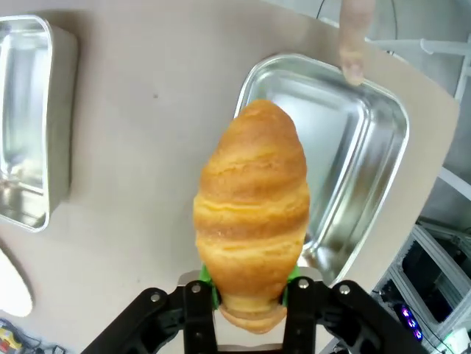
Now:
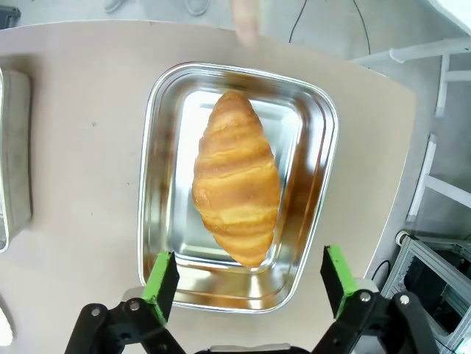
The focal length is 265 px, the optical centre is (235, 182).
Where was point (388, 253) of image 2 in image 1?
hidden
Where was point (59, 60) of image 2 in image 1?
[113, 23]
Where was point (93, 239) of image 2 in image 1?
[139, 214]
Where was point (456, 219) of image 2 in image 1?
[458, 210]
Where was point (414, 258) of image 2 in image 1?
[415, 242]
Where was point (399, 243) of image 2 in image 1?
hidden
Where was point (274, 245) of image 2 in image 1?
[322, 230]
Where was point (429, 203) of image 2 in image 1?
[435, 191]
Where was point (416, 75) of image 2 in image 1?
[438, 65]
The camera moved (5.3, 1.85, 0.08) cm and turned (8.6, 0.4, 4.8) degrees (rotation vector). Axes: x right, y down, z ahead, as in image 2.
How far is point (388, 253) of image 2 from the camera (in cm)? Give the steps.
Match in image 1: hidden, so can't triangulate
Depth by eye ≈ 131.8 cm
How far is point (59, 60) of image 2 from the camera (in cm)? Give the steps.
Match in image 1: (113, 23)
Lens distortion: too large to triangulate
Depth by eye ≈ 18.8 cm
